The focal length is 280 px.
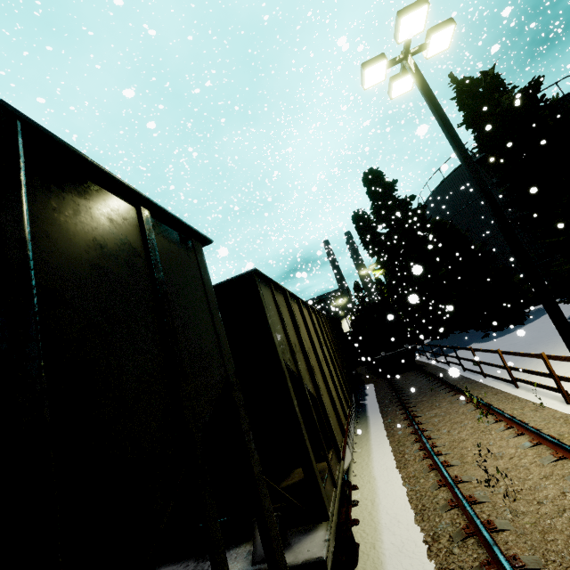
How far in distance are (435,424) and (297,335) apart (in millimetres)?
6680

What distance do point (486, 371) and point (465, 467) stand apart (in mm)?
8925

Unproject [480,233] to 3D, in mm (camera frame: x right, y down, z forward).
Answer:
(15412, -4037, 22469)

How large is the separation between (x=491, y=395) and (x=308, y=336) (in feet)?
25.6

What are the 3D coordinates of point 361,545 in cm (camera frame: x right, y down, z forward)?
(123, 419, 459)

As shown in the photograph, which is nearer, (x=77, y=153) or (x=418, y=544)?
(x=77, y=153)

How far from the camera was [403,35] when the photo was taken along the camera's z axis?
23.3ft

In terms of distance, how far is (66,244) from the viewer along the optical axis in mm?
1190

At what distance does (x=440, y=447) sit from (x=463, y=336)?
1974 centimetres

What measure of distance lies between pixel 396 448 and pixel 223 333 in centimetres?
801

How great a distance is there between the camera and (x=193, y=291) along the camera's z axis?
81.4 inches

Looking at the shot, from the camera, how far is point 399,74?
8.35 m

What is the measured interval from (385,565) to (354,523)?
1.13m

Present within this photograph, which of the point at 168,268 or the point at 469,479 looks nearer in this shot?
the point at 168,268

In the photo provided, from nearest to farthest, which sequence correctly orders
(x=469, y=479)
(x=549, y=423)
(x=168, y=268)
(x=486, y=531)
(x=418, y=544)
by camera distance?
(x=168, y=268), (x=486, y=531), (x=418, y=544), (x=469, y=479), (x=549, y=423)

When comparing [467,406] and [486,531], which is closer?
[486,531]

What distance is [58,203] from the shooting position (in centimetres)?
123

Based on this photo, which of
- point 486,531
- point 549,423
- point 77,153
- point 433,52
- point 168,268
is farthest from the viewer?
point 433,52

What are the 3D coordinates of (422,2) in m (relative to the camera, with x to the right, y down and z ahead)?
(3.18, -6.53, 6.59)

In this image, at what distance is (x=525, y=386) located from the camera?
9523 millimetres

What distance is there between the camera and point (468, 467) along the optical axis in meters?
5.83

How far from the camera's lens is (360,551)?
4.46 m
